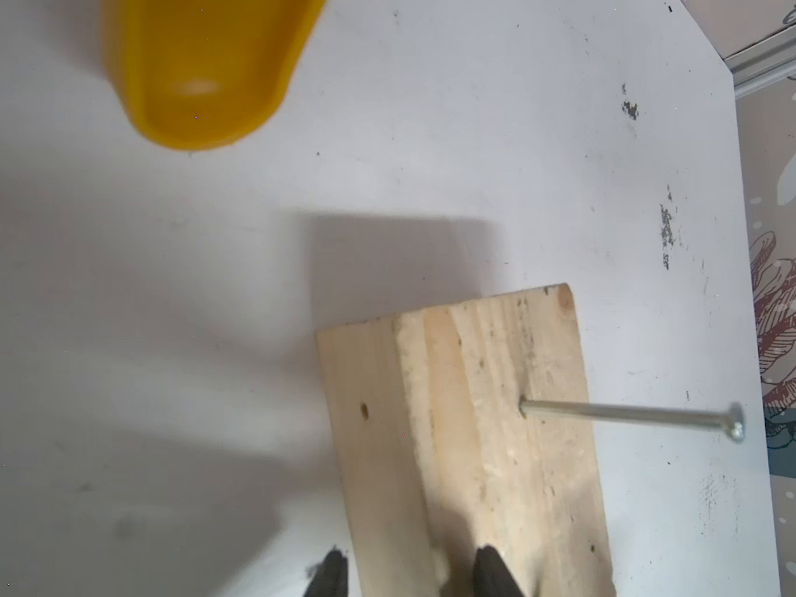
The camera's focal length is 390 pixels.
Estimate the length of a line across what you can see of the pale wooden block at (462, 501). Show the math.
Physical size ≈ 8.5 cm
Edge pixels: (347, 520), (599, 479)
Apparent size = √((599 − 347)² + (520 − 479)²) = 255 px
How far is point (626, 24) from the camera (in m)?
0.29
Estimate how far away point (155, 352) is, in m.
0.09
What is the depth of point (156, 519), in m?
0.09
